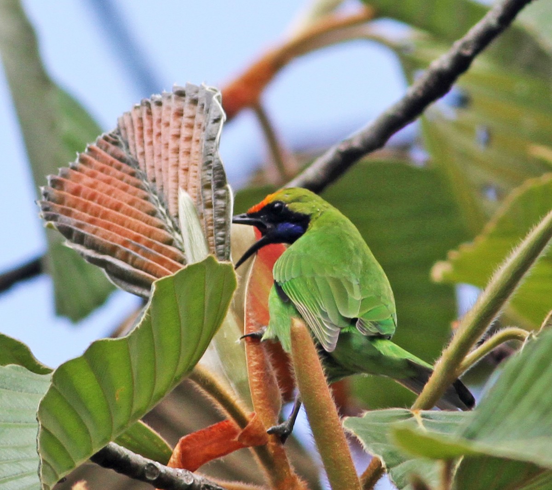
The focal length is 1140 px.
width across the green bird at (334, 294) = 68 millimeters
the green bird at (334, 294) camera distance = 560 millimeters
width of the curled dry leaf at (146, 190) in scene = 93 millimeters
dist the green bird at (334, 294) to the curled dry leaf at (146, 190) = 111 millimeters
